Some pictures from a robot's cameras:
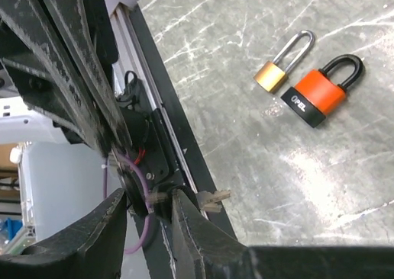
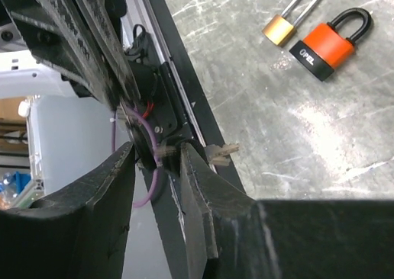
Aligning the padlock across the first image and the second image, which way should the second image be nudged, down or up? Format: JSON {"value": "down"}
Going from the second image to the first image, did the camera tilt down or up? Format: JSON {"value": "up"}
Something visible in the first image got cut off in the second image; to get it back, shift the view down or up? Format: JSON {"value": "up"}
